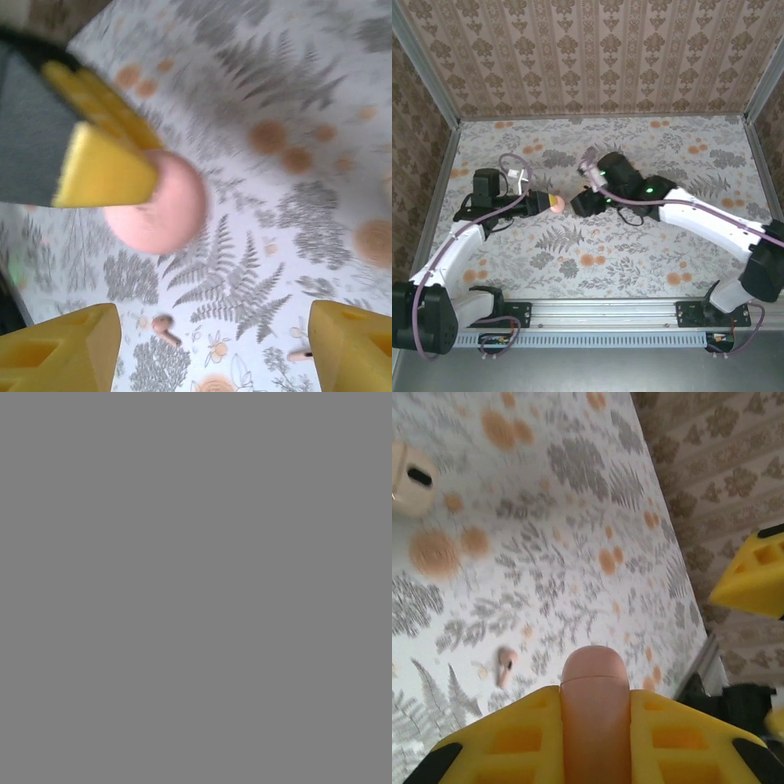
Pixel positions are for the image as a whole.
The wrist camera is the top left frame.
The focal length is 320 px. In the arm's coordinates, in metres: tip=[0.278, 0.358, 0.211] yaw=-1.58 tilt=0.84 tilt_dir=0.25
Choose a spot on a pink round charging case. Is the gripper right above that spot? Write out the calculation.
Pink round charging case: at (162, 206)
Where the gripper would land: (277, 316)
Error right in the picture ≈ -0.027 m
Error up in the picture ≈ 0.045 m
Picture right, in the arm's axes = (cos(yaw), sin(yaw)) = (cos(-1.58), sin(-1.58)) = (-0.009, -1.000)
Picture up, in the arm's axes = (-sin(yaw), cos(yaw)) = (1.000, -0.009)
Move = error right · picture right + error up · picture up = -0.027 · (-0.009, -1.000) + 0.045 · (1.000, -0.009) = (0.045, 0.027) m
Goal = tip + move = (0.278, 0.358) + (0.045, 0.027) = (0.323, 0.385) m
Length of the move = √(0.045² + 0.027²) = 0.052 m
Lined up (within 0.02 m)? 0.052 ≥ 0.02, so no
